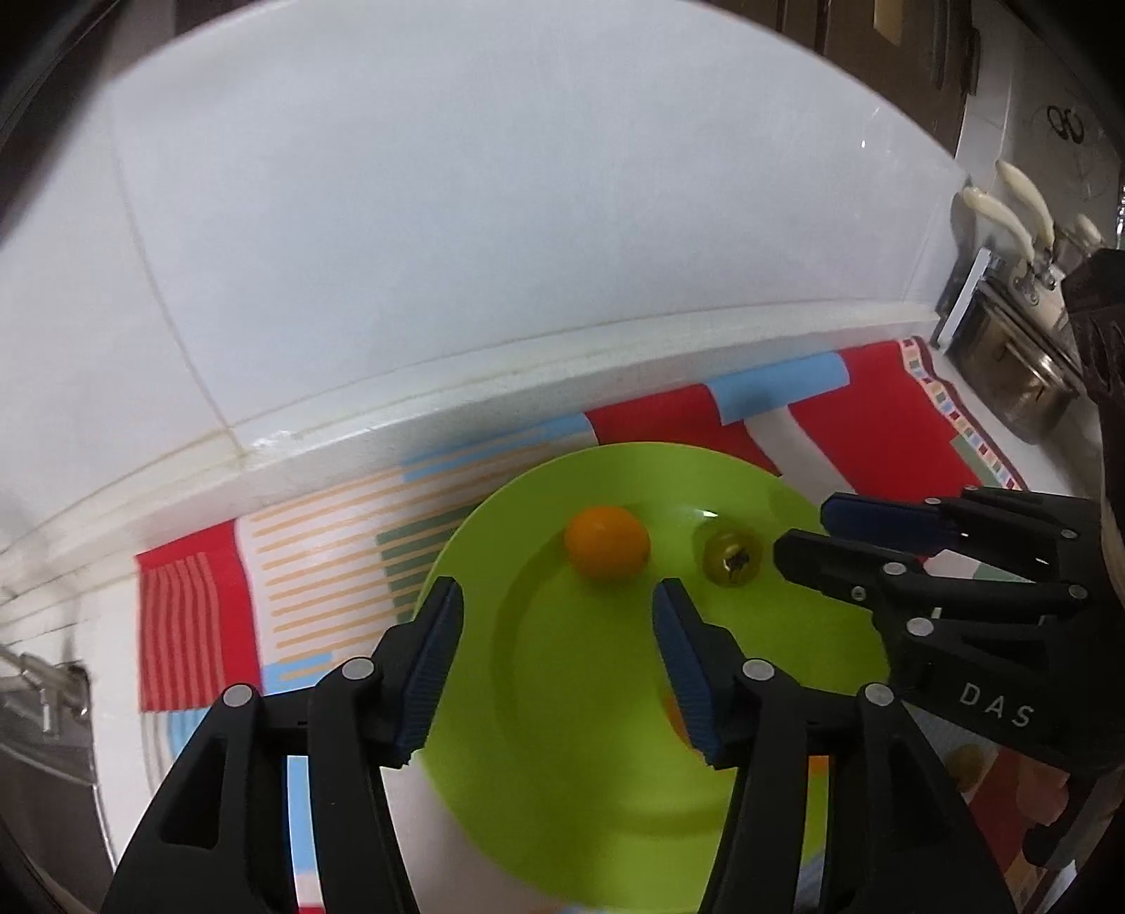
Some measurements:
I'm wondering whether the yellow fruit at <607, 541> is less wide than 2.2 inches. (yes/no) Yes.
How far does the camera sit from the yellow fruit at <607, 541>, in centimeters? 17.8 centimeters.
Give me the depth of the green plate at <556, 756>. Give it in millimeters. 140 millimeters.
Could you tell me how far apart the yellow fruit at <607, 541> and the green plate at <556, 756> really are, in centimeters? 9.1 centimeters.
